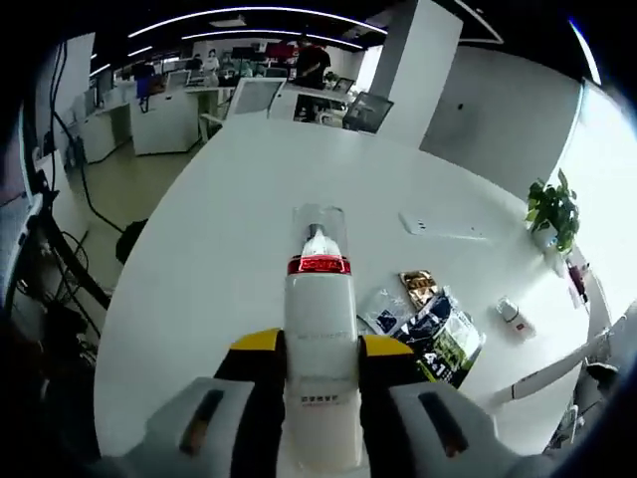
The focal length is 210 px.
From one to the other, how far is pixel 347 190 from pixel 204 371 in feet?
1.26

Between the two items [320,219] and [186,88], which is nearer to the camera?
[320,219]

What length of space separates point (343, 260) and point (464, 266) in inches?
13.01

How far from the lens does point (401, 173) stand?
55.8 centimetres

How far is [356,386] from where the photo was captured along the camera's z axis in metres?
0.09

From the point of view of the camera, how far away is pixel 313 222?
0.13 m

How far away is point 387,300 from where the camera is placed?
246 mm

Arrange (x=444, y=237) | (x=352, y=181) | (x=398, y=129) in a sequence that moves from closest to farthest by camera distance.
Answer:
(x=444, y=237) < (x=352, y=181) < (x=398, y=129)

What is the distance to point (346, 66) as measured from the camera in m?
4.16

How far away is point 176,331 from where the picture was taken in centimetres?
16.1

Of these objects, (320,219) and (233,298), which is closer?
(320,219)

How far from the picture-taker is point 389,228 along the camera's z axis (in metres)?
0.35

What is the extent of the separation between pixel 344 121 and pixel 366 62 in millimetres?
4250

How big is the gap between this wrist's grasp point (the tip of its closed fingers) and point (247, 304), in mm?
115

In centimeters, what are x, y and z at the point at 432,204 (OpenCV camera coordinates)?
(27.3, -8.5, 46.6)

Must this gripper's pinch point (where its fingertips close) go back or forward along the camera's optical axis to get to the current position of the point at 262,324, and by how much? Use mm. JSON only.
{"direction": "forward", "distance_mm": 71}

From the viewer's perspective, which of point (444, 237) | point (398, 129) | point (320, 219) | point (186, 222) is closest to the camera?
point (320, 219)

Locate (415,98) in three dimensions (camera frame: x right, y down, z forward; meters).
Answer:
(1.192, -1.806, 2.054)

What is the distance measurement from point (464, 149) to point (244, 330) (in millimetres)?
3324

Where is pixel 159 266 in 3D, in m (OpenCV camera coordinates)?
(-0.205, 0.034, 0.205)

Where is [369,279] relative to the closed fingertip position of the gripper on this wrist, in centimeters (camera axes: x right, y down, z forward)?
(6.4, 0.2, 14.1)

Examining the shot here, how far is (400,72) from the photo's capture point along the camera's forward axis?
1.80m

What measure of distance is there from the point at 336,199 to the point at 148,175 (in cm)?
216.5

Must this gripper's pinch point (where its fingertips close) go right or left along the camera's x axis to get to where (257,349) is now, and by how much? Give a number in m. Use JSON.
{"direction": "left", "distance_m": 0.028}

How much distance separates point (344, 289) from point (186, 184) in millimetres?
369

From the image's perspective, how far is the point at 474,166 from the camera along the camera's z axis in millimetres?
2213

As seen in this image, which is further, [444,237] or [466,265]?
[444,237]
